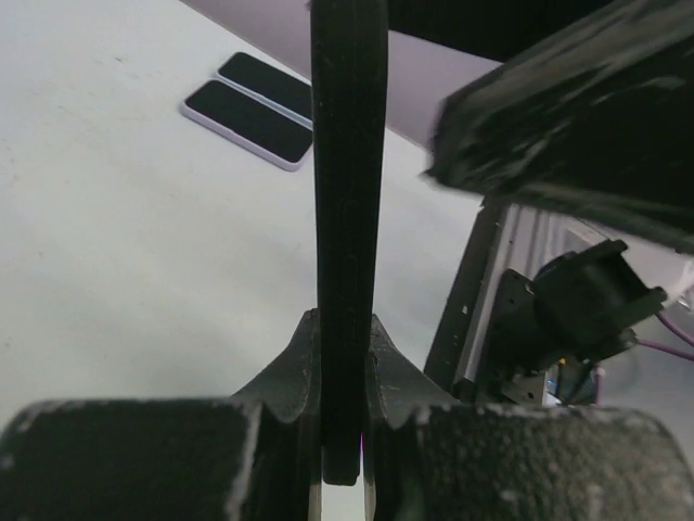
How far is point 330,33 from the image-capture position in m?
0.065

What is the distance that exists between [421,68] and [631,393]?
19.49 inches

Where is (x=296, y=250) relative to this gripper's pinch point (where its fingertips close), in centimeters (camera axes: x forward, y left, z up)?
(27.4, 5.2, 3.2)

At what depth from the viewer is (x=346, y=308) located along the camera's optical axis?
9.2cm

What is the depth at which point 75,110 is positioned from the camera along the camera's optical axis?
422 mm

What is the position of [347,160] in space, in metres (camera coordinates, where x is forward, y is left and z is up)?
(0.073, 0.001, 0.018)

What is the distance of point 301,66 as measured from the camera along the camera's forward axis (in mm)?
654

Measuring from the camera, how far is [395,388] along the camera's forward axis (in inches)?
3.29

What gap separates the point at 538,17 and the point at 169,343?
313 mm

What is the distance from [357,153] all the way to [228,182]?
1.296ft

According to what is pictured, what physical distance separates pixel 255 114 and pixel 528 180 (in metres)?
0.488

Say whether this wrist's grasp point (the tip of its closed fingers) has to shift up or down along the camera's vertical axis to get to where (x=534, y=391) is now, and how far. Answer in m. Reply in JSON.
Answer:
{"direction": "down", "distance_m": 0.107}

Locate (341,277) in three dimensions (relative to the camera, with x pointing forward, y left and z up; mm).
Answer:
(87, 2, -3)

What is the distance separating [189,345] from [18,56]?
1.197ft

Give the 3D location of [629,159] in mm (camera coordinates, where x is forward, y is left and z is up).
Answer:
(63, -42, 16)

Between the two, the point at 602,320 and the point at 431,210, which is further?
the point at 431,210

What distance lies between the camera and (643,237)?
0.237ft

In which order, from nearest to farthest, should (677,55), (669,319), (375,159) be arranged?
(677,55)
(375,159)
(669,319)

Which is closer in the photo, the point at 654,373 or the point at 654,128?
the point at 654,128

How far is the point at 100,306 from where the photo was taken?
32.6 centimetres

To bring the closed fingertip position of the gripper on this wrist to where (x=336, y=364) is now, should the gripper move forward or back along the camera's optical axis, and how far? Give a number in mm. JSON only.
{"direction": "back", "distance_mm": 51}

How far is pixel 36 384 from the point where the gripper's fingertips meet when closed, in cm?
25.6

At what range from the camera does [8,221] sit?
336 mm

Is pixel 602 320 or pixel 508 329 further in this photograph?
pixel 508 329

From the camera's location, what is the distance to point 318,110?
70 mm

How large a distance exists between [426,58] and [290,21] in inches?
8.44

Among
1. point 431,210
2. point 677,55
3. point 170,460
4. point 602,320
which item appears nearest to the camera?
point 170,460
